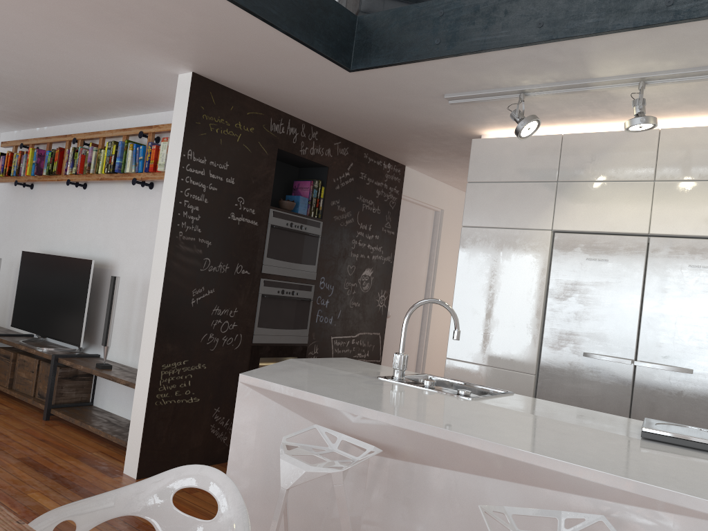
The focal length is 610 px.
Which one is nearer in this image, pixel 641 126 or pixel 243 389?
pixel 243 389

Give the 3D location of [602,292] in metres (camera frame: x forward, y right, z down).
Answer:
(3.65, 1.48, 0.16)

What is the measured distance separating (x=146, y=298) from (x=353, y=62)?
8.22 feet

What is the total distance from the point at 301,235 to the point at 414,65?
1810mm

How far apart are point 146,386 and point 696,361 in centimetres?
315

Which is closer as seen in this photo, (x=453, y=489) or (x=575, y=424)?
(x=453, y=489)

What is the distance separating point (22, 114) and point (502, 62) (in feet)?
15.0

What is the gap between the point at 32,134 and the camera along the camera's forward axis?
20.3ft

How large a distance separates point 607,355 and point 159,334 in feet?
8.78

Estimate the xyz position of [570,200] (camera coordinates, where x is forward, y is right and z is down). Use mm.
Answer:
(3811, 1347, -406)

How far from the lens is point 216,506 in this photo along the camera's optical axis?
3425 mm

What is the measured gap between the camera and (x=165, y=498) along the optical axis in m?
1.84

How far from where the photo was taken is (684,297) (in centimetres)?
338

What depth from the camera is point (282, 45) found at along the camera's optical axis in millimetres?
3177

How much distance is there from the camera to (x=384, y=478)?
230 centimetres

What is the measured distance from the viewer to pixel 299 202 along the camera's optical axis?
4.66m

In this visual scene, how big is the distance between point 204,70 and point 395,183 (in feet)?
7.61

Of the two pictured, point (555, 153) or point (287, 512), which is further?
point (555, 153)

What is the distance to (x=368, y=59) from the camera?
131 inches

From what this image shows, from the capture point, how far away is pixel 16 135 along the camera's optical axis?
6.42 m

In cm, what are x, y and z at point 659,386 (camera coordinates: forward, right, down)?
(341, 170, 67)

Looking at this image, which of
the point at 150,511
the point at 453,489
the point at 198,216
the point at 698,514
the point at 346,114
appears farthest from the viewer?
the point at 346,114

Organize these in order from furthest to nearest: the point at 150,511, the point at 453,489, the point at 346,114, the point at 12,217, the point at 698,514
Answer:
the point at 12,217 > the point at 346,114 > the point at 453,489 > the point at 150,511 > the point at 698,514
